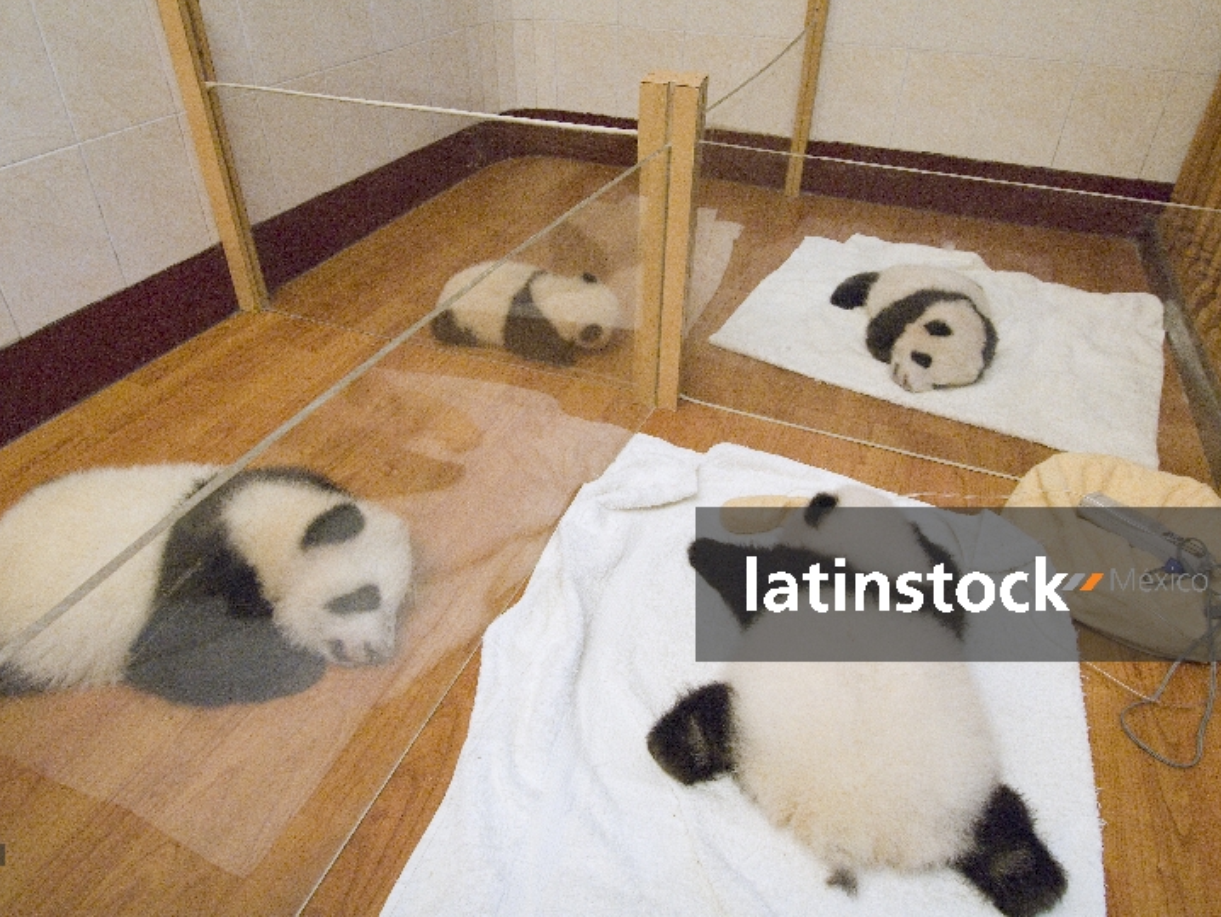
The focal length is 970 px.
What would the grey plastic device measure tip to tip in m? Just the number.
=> 0.21
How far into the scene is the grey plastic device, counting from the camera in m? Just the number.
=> 1.38
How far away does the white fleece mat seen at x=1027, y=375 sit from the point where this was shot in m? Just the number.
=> 1.81
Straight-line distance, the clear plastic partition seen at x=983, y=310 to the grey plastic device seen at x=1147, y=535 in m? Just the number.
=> 0.61
